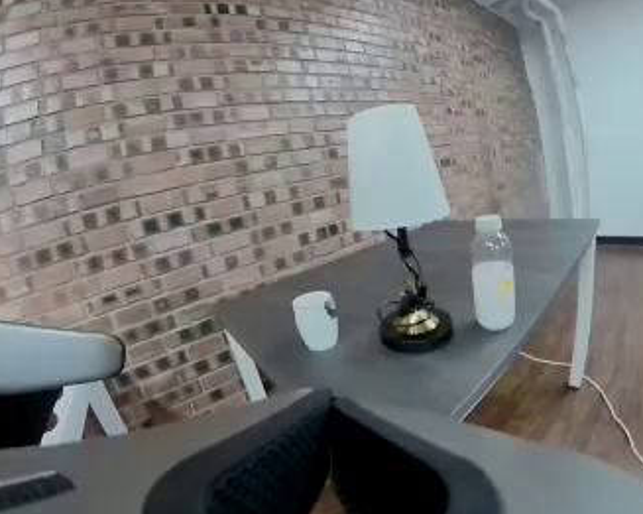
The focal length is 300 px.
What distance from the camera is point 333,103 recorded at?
3.673 feet

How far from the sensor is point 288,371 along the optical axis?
48.4cm

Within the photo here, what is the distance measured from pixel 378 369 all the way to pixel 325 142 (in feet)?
3.029

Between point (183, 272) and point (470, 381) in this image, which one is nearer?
point (470, 381)

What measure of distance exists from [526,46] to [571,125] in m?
0.952

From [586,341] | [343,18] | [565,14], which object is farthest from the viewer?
[565,14]

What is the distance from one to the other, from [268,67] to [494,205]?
172.4cm

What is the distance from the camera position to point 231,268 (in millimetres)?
958

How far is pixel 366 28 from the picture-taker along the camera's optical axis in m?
1.184

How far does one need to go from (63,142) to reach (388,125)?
88.1 centimetres

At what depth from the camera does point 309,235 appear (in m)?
1.110

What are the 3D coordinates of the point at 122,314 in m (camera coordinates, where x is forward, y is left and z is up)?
(0.785, 0.592, -0.175)

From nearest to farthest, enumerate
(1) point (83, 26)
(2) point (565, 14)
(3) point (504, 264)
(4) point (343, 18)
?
(3) point (504, 264) < (1) point (83, 26) < (4) point (343, 18) < (2) point (565, 14)

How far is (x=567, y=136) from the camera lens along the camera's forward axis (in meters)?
2.070

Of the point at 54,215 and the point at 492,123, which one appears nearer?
the point at 54,215

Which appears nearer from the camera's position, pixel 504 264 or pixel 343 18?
pixel 504 264

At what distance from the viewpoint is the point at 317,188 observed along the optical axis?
43.78 inches

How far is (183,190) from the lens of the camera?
855 mm

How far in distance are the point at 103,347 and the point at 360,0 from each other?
1680mm

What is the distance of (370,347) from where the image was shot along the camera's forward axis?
19.65 inches

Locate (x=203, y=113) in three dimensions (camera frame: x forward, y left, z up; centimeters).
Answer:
(85.9, 38.4, 46.2)

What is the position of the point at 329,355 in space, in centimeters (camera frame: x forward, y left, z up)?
(50.7, -1.4, -17.3)

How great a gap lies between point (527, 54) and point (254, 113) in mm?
2997
